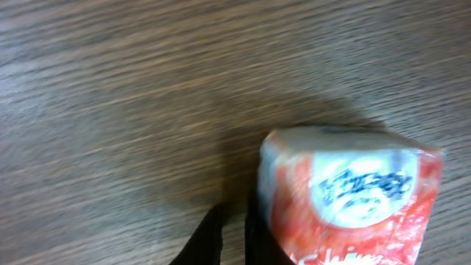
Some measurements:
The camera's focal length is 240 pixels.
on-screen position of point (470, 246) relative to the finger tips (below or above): below
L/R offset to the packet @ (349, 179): 36 mm right
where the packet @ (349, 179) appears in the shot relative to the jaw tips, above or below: above
